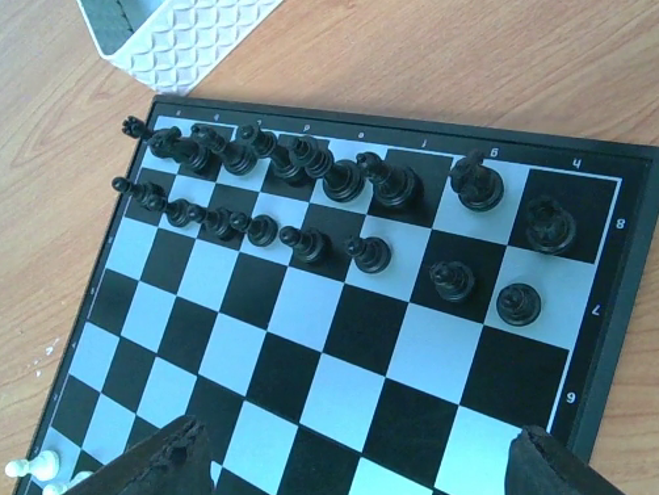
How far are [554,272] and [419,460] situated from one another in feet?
0.283

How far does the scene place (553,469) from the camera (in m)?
0.069

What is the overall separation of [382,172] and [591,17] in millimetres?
114

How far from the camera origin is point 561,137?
192mm

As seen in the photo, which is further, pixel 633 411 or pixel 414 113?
pixel 414 113

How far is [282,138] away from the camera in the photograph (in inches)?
10.31

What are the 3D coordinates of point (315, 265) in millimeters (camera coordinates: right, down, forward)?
(-6, 8, 233)

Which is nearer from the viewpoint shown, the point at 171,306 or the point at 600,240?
the point at 600,240

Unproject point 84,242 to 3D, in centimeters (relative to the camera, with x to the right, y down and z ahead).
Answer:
(-16.3, -0.3, 35.0)

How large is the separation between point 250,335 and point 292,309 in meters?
0.026

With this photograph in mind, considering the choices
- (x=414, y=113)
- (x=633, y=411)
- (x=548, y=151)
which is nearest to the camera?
(x=633, y=411)

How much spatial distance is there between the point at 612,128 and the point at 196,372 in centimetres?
21.5

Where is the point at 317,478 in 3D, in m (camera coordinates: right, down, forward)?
(-0.005, 0.095, 0.208)

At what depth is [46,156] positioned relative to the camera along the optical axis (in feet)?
1.306

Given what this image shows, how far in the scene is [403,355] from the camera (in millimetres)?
202

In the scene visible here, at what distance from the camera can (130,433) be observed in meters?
0.265

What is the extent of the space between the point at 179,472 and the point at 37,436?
10.97 inches

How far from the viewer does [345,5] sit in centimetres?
28.5

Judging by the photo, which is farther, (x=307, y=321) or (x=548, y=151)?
(x=307, y=321)

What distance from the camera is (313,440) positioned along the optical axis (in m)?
0.213

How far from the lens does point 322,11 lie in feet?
0.959

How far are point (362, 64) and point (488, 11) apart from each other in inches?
2.61

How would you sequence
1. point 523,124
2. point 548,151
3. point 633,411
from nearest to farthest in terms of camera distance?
point 633,411
point 548,151
point 523,124
